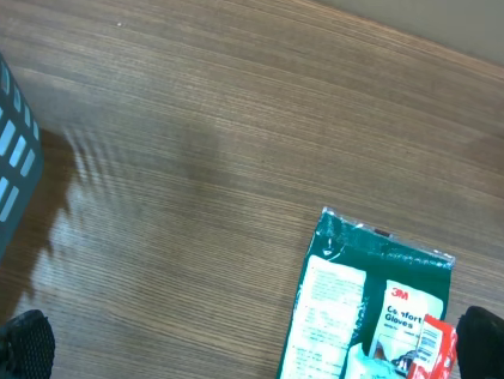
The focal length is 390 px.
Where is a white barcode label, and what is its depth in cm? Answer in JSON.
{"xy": [429, 344], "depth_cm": 33.4}
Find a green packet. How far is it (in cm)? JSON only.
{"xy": [372, 283], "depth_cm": 34.2}
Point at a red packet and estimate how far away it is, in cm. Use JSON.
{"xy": [429, 371], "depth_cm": 32.8}
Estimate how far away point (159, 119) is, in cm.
37.4
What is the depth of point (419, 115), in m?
0.416
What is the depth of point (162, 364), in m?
0.313
